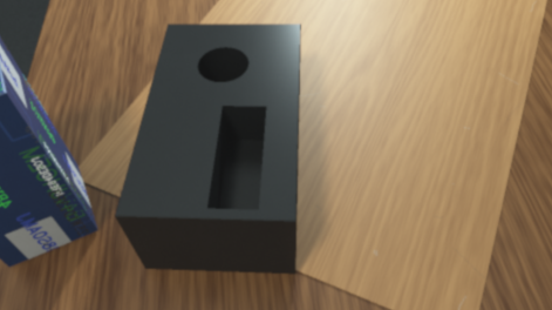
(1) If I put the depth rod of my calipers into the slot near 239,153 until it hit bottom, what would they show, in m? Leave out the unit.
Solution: 0.030
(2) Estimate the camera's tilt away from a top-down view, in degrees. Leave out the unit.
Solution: 37
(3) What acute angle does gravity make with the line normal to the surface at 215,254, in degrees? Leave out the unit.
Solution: 90
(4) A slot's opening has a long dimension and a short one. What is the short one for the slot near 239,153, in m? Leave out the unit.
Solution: 0.025
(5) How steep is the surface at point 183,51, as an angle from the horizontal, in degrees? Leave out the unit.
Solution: 0
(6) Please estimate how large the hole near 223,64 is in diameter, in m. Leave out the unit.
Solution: 0.031
